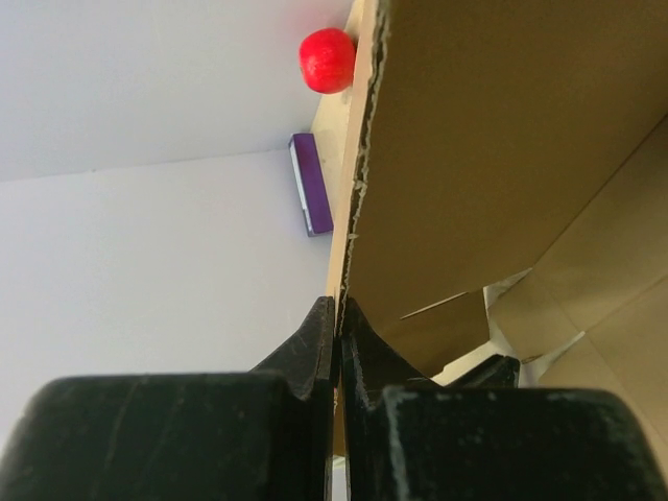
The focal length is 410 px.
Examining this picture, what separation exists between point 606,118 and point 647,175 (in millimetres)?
57

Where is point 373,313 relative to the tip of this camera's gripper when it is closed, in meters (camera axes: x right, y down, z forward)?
(0.020, 0.017, 0.106)

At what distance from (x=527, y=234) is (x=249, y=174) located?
0.620m

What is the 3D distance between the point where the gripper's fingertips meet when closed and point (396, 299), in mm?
111

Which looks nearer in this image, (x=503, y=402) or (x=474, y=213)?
(x=503, y=402)

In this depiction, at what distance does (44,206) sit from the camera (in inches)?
26.65

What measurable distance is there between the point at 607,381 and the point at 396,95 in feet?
0.836

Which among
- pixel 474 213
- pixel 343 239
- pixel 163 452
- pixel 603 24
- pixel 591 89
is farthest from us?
pixel 474 213

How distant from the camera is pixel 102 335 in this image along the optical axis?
656 mm

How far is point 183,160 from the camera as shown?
757mm

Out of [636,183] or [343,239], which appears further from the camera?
[636,183]

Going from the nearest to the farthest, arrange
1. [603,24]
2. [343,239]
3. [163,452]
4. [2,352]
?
[163,452] → [343,239] → [603,24] → [2,352]

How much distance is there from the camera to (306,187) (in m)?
0.748

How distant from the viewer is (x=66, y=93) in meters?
0.525

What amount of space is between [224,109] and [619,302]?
23.27 inches

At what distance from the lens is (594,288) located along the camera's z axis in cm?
26.9

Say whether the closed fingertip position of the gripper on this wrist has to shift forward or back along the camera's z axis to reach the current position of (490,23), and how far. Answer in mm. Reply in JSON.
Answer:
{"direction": "back", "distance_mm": 27}

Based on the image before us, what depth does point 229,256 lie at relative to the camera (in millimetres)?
742

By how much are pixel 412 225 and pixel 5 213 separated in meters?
0.745

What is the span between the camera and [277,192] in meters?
0.796

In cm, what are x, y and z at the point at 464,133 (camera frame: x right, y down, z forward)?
(4.7, -4.8, 15.8)

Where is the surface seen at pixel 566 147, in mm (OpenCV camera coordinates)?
(109, -53, 198)

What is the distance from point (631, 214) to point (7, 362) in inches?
31.26

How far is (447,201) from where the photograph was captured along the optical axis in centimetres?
19.2

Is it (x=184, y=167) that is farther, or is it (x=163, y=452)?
(x=184, y=167)

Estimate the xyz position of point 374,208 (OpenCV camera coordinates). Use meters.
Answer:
(0.013, -0.020, 0.169)

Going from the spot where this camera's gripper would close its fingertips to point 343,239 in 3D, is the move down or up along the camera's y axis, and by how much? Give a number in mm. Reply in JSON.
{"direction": "up", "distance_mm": 23}
